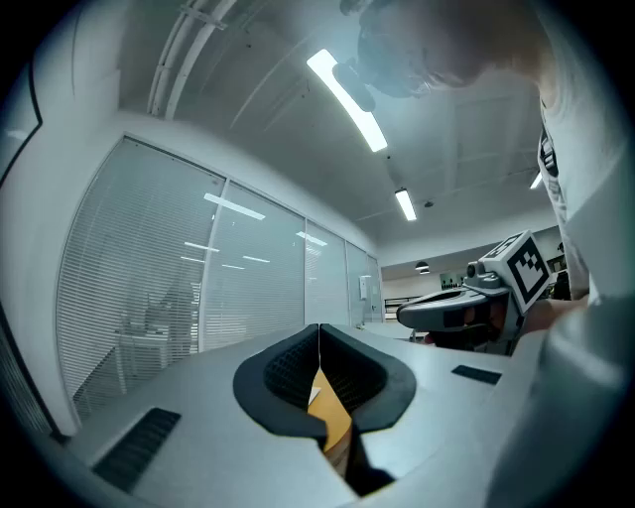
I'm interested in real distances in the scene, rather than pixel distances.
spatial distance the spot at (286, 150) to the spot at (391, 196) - 239 cm
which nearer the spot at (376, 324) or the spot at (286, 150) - the spot at (286, 150)
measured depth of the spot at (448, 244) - 330 cm
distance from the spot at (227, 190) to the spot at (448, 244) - 489 cm
